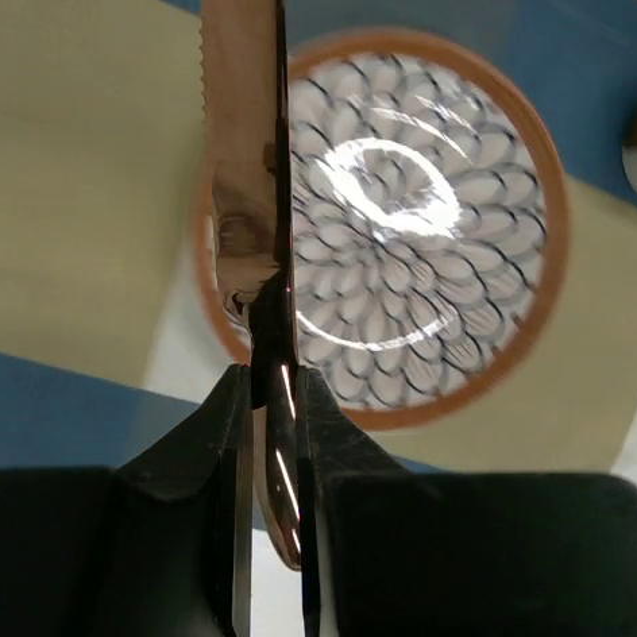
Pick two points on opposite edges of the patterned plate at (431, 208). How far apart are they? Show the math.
Actual size ≈ 19.8 cm
Opposite edges: (425, 35), (435, 417)
Size in the image = √((435 − 425)² + (417 − 35)²) = 382 px
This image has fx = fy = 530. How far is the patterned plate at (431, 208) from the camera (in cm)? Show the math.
Distance from the camera = focal length × actual size / size in the image = 530 × 19.8 / 382 = 27.5 cm
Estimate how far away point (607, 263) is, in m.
0.331
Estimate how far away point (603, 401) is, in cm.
34.8
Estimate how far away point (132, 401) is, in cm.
29.2
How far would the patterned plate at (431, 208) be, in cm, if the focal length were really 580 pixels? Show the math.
Distance from the camera = focal length × actual size / size in the image = 580 × 19.8 / 382 = 30.1 cm
